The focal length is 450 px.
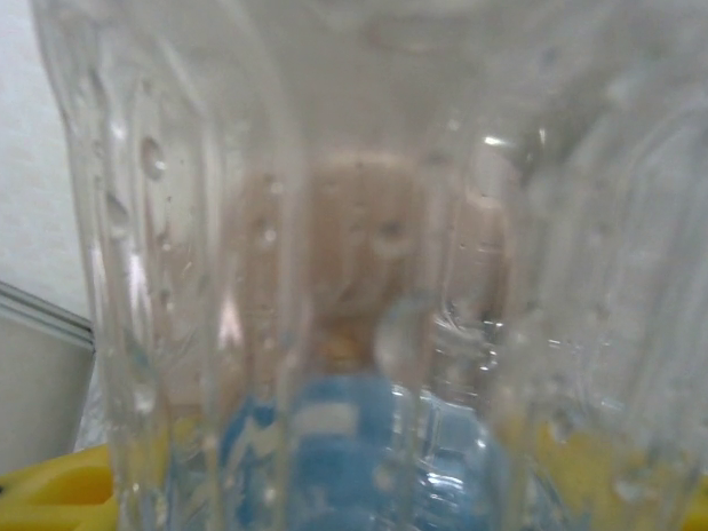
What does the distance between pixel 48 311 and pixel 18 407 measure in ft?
0.55

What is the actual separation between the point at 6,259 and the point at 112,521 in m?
0.82

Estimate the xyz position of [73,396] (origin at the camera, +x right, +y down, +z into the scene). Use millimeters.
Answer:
(-526, 246, 834)

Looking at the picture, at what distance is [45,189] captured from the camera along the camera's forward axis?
57.6 centimetres

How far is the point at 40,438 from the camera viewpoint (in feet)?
2.48

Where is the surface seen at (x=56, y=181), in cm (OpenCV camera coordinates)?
(-37.7, -10.7, 56.6)

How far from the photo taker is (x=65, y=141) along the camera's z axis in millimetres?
519

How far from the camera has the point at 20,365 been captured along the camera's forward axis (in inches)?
30.22

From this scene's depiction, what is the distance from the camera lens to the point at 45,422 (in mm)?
773

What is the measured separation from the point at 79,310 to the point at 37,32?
0.56 meters

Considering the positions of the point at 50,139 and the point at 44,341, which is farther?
the point at 44,341

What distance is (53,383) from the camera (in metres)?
0.81

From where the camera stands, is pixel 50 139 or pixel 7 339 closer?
pixel 50 139

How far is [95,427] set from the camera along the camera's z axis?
730 millimetres

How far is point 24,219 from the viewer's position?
621 mm

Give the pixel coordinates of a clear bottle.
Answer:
[354,277]

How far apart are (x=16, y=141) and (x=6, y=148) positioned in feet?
0.06

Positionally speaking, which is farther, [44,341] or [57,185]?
[44,341]
